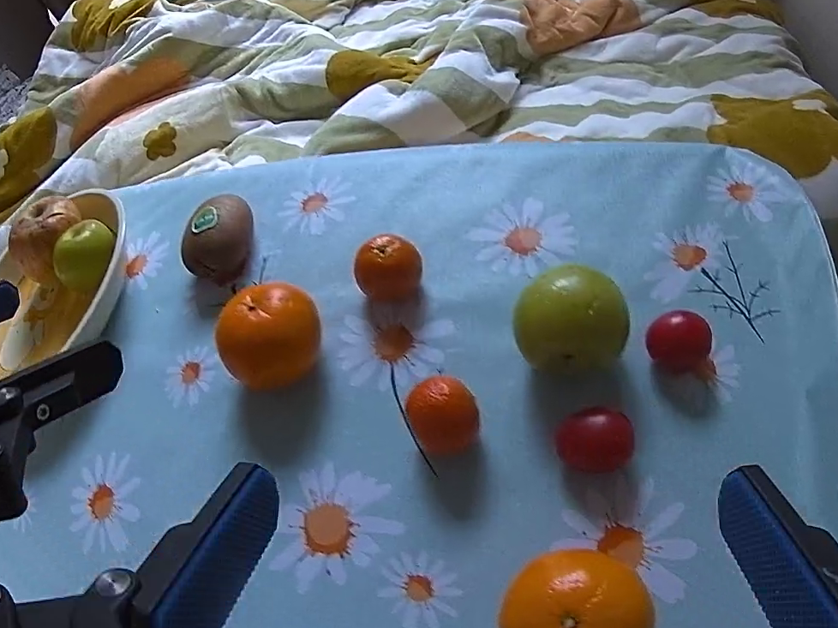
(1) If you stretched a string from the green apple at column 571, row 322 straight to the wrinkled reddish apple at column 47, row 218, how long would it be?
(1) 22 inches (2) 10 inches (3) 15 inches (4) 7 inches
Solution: 3
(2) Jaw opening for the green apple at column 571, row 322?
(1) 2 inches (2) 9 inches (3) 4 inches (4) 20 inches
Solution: 1
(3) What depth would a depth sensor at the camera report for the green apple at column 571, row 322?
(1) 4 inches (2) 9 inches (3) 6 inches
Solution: 2
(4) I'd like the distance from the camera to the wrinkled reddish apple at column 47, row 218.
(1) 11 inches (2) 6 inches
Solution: 1
